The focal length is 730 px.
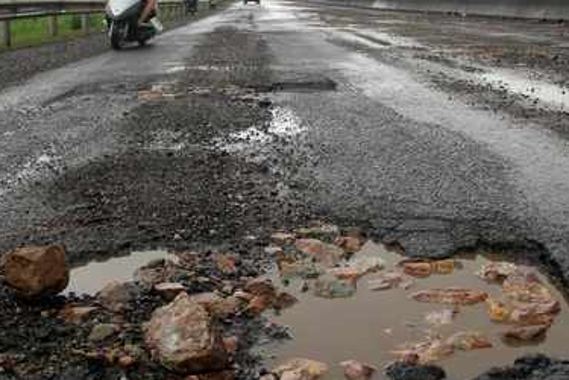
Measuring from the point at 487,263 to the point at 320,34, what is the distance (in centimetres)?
1326

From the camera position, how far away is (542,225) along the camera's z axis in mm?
2965

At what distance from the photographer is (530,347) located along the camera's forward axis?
207 cm

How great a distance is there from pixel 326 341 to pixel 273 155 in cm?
212

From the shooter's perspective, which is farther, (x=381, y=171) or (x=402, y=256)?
(x=381, y=171)

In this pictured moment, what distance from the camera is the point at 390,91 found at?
6578 mm

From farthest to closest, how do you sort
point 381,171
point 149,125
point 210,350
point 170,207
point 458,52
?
point 458,52 > point 149,125 > point 381,171 > point 170,207 > point 210,350

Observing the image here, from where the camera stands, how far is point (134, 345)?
202cm

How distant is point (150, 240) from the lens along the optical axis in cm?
282

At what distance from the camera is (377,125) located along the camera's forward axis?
5017 millimetres

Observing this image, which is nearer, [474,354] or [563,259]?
[474,354]

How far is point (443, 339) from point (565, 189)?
5.47 feet

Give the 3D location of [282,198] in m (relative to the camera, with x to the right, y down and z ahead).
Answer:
(-0.01, 0.04, 3.33)

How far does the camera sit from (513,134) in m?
4.68

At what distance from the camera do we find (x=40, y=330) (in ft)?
6.91

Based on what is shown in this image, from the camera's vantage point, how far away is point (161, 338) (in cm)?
200

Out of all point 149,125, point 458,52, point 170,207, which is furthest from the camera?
point 458,52

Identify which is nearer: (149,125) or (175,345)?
(175,345)

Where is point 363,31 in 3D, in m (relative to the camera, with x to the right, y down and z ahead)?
(1.78, -3.57, 16.13)

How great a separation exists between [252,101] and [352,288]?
377 cm

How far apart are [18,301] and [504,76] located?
6.24 metres

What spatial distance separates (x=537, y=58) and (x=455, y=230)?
6.96 metres

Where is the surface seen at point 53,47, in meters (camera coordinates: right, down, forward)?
(-4.07, -2.51, 12.77)
